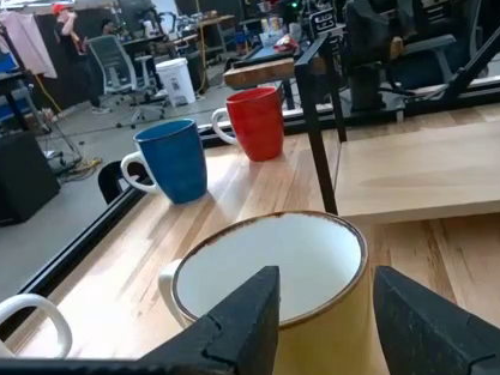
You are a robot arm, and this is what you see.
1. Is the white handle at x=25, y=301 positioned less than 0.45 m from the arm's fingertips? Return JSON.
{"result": true}
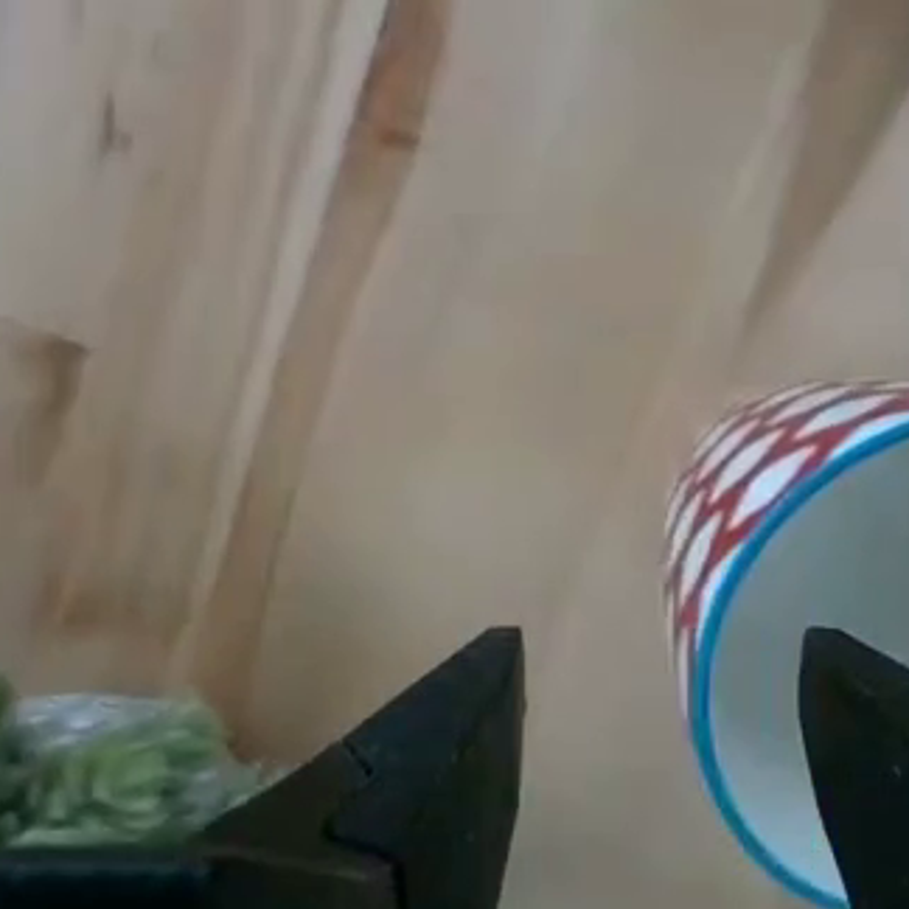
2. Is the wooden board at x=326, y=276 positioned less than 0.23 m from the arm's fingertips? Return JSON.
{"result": true}
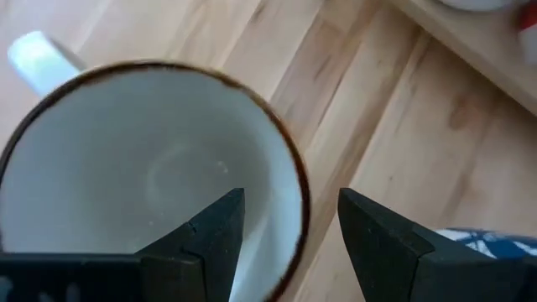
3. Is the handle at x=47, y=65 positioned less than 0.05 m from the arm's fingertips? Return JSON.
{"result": false}
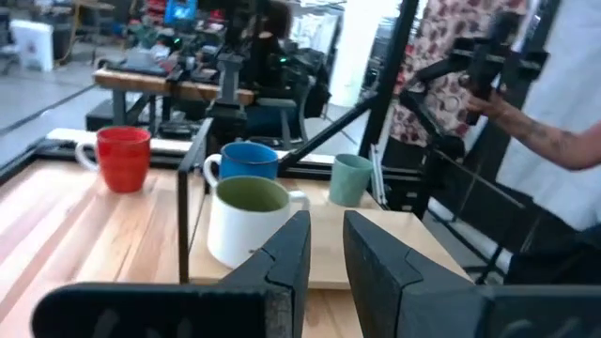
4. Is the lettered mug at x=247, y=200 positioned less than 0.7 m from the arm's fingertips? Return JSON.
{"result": true}
